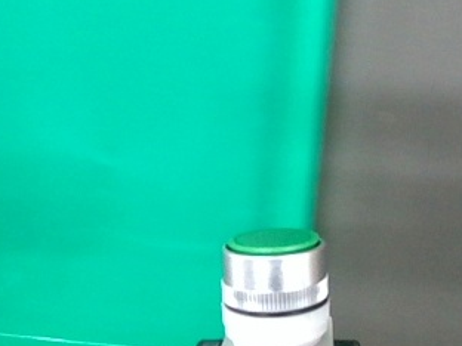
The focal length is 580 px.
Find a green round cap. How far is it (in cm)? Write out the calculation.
Location: (279, 241)
Endpoints: (228, 242), (320, 242)
Span in the image = 320 - 228 = 92 px
True span: about 2.5 cm
Distance from the camera = focal length * true span / span in the image = 580 * 2.5 / 92 = 15.8 cm
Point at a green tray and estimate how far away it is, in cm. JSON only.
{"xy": [85, 39], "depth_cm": 33.3}
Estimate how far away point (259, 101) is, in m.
0.344
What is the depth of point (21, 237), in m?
0.379
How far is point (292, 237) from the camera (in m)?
0.159
